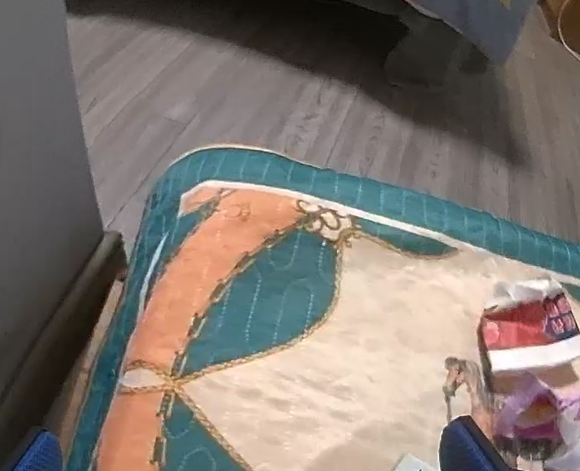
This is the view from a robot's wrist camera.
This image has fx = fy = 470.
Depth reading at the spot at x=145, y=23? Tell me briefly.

Looks like 96.2 cm.

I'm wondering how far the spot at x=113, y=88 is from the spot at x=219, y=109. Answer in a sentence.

The distance is about 20.6 cm.

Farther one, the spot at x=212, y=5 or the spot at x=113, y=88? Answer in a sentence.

The spot at x=212, y=5 is deeper.

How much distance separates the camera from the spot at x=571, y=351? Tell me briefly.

Roughly 32.2 cm from the viewpoint.

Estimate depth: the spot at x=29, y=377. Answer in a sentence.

It's 40.0 cm away.

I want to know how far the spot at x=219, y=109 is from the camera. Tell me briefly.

About 80.6 cm from the camera.

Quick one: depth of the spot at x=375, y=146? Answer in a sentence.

I'd say 82.3 cm.

